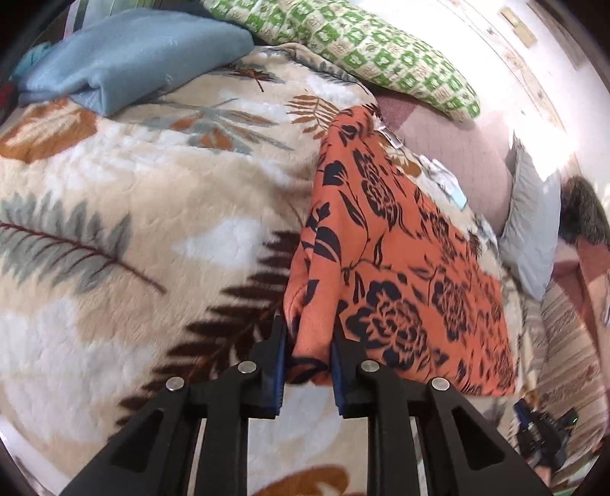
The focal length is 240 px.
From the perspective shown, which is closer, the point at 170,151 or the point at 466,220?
the point at 170,151

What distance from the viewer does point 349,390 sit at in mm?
69

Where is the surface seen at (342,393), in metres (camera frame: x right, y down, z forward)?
(0.013, 0.044, 0.069)

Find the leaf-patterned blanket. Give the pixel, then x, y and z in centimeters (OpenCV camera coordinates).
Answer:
(134, 191), at (-11.4, -4.8, 12.1)

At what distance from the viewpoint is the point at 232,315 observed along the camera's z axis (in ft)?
0.430

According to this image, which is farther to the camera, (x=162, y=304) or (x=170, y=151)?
(x=170, y=151)

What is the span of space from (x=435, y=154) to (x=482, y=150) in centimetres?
16.8

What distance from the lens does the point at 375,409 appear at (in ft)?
0.193

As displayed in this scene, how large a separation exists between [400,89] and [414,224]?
1.241ft

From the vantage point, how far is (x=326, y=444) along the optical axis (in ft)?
0.399

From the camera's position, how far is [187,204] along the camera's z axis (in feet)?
0.444

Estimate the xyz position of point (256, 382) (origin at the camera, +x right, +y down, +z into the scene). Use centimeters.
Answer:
(-1.6, 4.1, 7.1)

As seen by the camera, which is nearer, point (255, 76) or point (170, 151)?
point (170, 151)

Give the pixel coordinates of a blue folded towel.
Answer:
[130,57]

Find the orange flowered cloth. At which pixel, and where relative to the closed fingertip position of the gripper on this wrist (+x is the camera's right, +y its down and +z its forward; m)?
(397,267), offset (0.076, -0.031, 0.050)

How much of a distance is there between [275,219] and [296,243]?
25 mm

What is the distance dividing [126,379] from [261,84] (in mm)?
374

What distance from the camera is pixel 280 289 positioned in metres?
0.157

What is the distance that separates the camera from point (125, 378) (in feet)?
0.278

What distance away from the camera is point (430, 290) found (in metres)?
0.201

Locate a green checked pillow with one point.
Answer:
[381,50]
